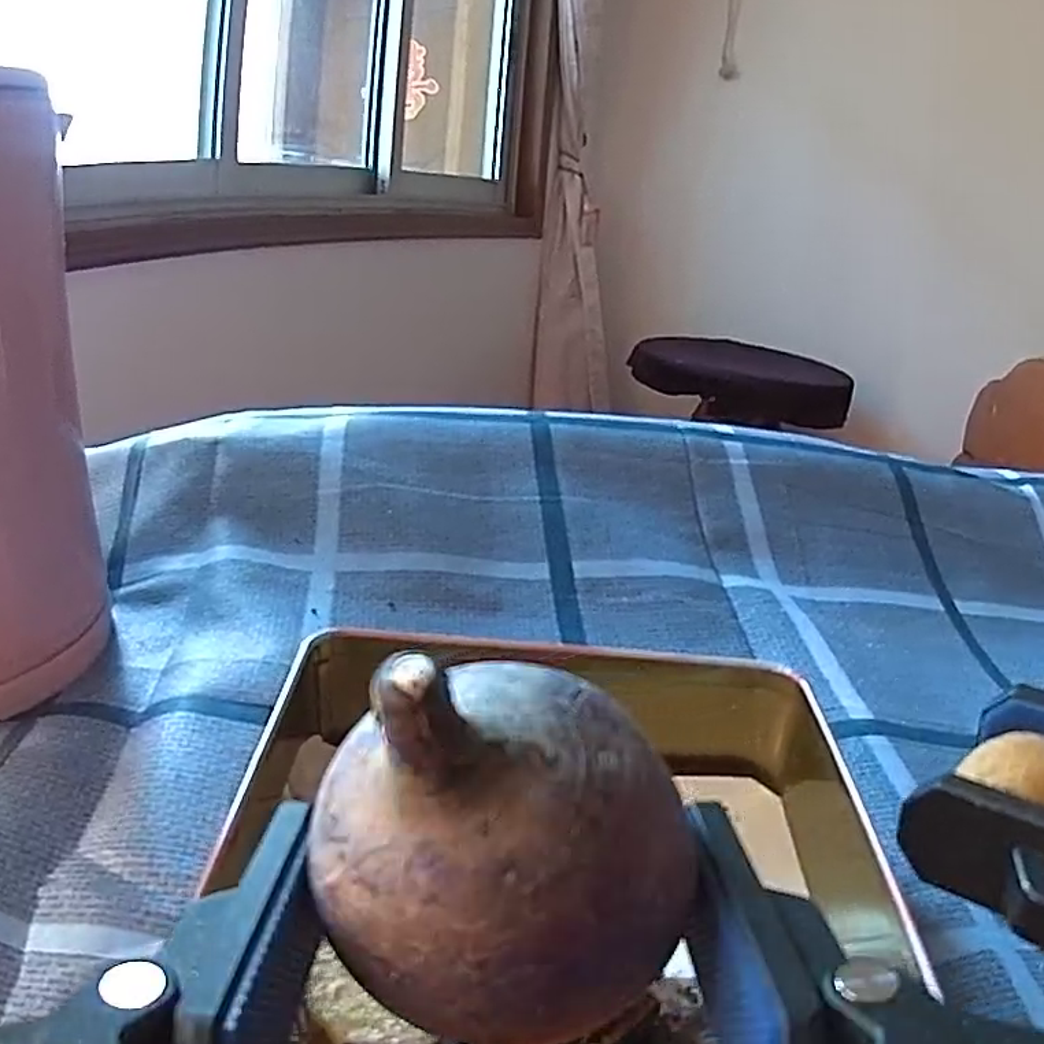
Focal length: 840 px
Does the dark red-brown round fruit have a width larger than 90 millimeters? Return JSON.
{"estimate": false}

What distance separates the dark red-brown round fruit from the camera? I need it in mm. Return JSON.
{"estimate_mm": 85}

